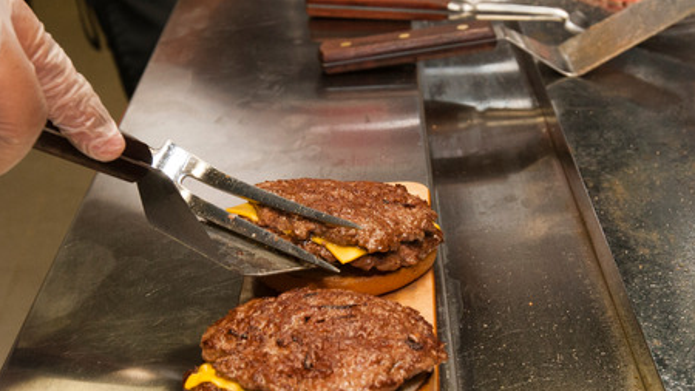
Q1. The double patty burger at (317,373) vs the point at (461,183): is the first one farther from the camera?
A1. Nope.

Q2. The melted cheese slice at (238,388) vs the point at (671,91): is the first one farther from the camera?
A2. Nope.

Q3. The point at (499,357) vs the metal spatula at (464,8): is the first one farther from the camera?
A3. Nope.

